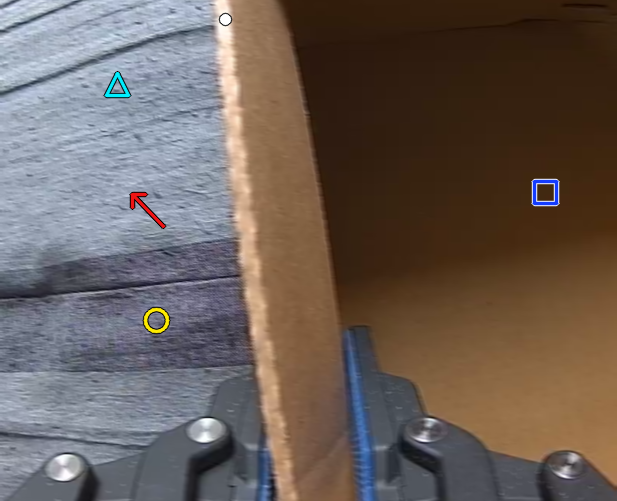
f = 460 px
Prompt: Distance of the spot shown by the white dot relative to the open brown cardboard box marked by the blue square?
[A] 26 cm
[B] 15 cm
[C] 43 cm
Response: [B] 15 cm

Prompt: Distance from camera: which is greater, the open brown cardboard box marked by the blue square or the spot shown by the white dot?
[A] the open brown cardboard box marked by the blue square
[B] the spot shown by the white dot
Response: [A] the open brown cardboard box marked by the blue square

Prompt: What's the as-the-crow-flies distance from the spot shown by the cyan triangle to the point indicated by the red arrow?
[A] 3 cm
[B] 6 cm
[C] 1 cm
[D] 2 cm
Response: [B] 6 cm

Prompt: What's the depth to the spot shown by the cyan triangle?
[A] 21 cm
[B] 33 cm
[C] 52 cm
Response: [A] 21 cm

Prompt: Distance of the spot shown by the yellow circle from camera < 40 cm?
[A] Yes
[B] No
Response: [A] Yes

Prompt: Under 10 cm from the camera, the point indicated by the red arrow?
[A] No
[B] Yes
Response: [A] No

